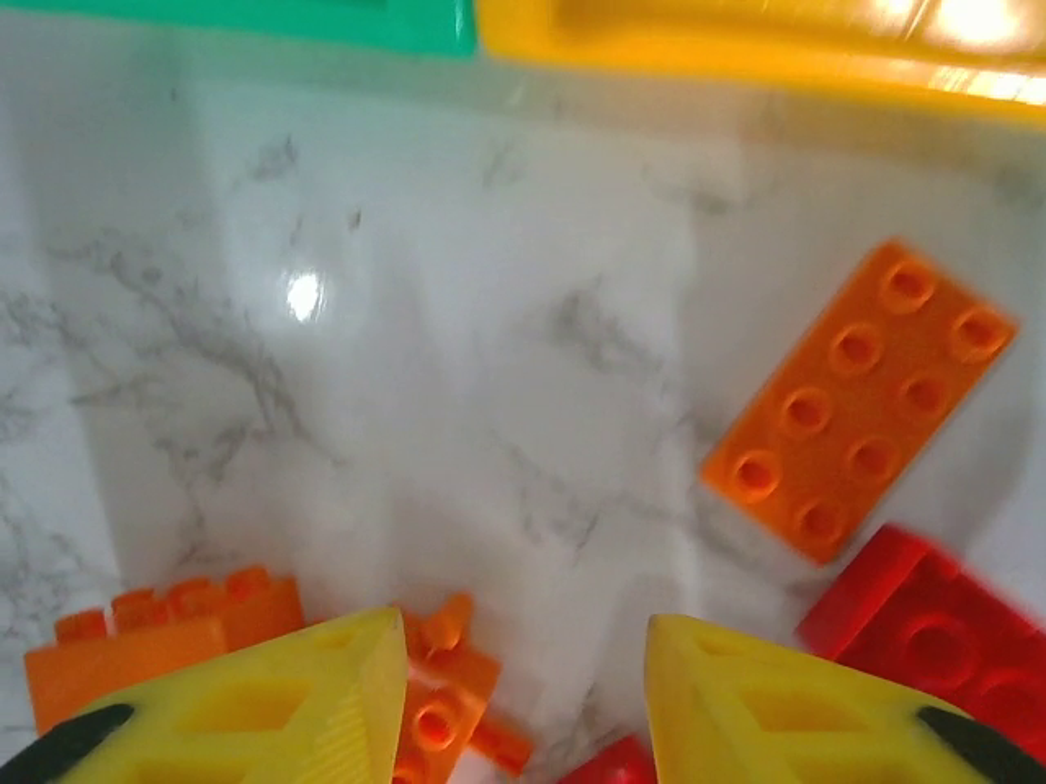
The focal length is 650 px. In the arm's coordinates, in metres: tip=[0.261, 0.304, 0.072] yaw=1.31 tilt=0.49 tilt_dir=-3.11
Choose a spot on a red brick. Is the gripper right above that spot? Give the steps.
Red brick: at (932, 621)
Going straight down, the gripper lands at: (566, 560)
Offset right in the picture ≈ 0.069 m
Offset up in the picture ≈ -0.004 m
Picture right, in the arm's axes = (cos(yaw), sin(yaw)) = (cos(1.31), sin(1.31)) = (0.258, 0.966)
Picture up, in the arm's axes = (-sin(yaw), cos(yaw)) = (-0.966, 0.258)
Move = offset right · picture right + offset up · picture up = 0.069 · (0.258, 0.966) + (-0.004) · (-0.966, 0.258) = (0.022, 0.066) m
New position = tip + move = (0.261, 0.304) + (0.022, 0.066) = (0.283, 0.370) m
Distance to move = √(0.022² + 0.066²) = 0.070 m
Lined up (within 0.02 m)? 0.070 ≥ 0.02, so no
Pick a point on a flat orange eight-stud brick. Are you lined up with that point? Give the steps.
Flat orange eight-stud brick: at (858, 417)
Going straight down, the gripper lands at: (566, 560)
Offset right in the picture ≈ 0.060 m
Offset up in the picture ≈ 0.034 m
Picture right, in the arm's axes = (cos(yaw), sin(yaw)) = (cos(1.31), sin(1.31)) = (0.258, 0.966)
Picture up, in the arm's axes = (-sin(yaw), cos(yaw)) = (-0.966, 0.258)
Move = offset right · picture right + offset up · picture up = 0.060 · (0.258, 0.966) + 0.034 · (-0.966, 0.258) = (-0.017, 0.067) m
New position = tip + move = (0.261, 0.304) + (-0.017, 0.067) = (0.244, 0.371) m
Distance to move = √((-0.017)² + 0.067²) = 0.069 m
Lined up (within 0.02 m)? 0.069 ≥ 0.02, so no
